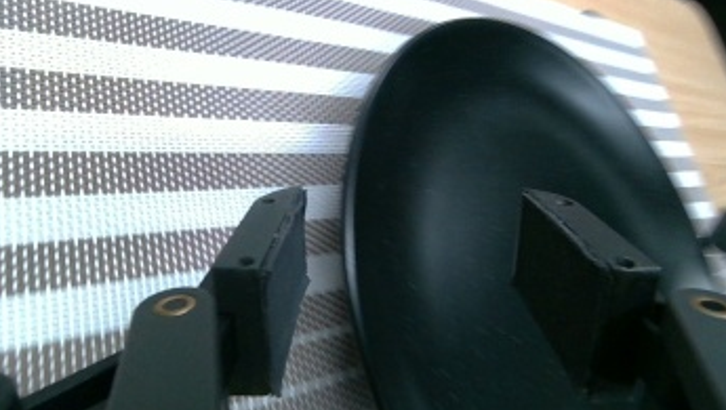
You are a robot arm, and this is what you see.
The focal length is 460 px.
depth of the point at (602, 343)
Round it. 0.07 meters
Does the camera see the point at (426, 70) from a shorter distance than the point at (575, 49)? Yes
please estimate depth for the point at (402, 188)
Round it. 0.15 meters
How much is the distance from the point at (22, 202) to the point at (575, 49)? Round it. 0.29 meters
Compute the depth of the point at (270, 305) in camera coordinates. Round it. 0.07 meters
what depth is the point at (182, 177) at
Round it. 0.13 meters
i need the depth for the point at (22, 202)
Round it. 0.11 meters
